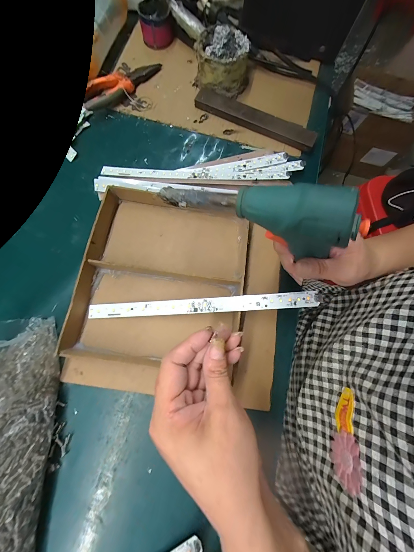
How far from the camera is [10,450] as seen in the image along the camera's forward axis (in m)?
0.24

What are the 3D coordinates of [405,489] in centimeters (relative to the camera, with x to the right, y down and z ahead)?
(12.7, 13.6, 14.8)

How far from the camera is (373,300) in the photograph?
22.8 centimetres

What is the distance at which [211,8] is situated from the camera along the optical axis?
0.35 m

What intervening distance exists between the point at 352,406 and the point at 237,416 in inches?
4.36

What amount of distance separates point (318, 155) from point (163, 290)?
13.41 inches

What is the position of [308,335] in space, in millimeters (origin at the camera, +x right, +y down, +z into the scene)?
(136, 78, 301)

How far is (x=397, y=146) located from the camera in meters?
0.92

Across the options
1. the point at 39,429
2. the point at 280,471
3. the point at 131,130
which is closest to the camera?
the point at 39,429

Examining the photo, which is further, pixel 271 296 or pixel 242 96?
pixel 242 96

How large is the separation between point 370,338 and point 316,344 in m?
0.09

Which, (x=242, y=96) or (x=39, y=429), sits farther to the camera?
(x=242, y=96)

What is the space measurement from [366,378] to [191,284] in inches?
8.25

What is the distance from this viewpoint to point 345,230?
0.15 meters

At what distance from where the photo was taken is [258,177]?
12.90 inches

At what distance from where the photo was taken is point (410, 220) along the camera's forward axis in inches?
23.76

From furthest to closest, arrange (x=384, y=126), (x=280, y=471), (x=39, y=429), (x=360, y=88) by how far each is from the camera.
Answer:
(x=360, y=88) > (x=384, y=126) > (x=280, y=471) > (x=39, y=429)

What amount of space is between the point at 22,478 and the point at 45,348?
121mm

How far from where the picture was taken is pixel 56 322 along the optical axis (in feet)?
0.97

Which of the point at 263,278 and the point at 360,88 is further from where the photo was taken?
the point at 360,88

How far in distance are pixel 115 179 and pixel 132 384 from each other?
28.6cm

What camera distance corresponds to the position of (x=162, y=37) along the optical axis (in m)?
0.38

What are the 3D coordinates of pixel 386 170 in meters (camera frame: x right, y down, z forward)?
(0.917, -0.544, 1.088)
